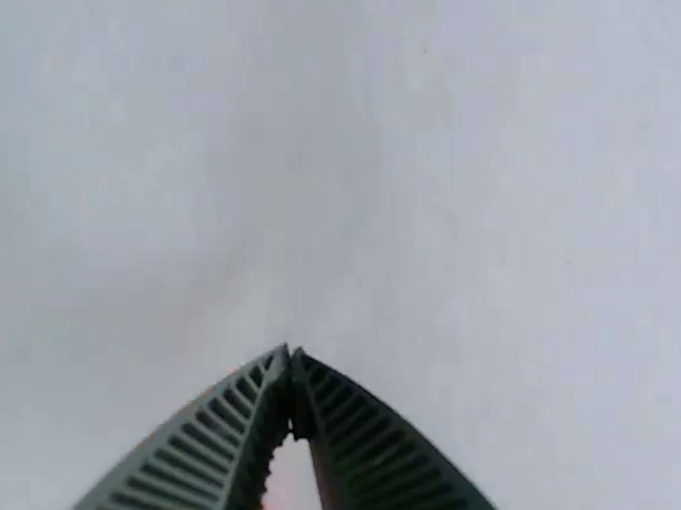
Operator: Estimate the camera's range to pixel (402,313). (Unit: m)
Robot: 0.162
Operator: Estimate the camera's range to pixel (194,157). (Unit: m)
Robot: 0.171
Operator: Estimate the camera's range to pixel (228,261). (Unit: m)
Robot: 0.168
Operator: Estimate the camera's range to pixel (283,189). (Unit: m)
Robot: 0.168
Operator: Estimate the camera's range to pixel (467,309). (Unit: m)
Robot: 0.160
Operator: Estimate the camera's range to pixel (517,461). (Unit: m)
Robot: 0.154
